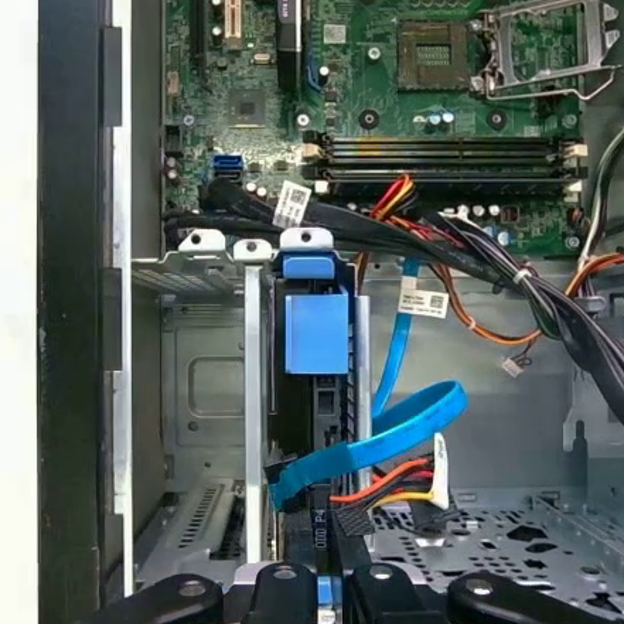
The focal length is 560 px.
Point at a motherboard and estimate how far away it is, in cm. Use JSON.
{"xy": [336, 84], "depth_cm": 32.8}
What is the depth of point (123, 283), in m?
0.174
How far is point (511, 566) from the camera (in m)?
0.253
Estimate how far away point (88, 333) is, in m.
0.167
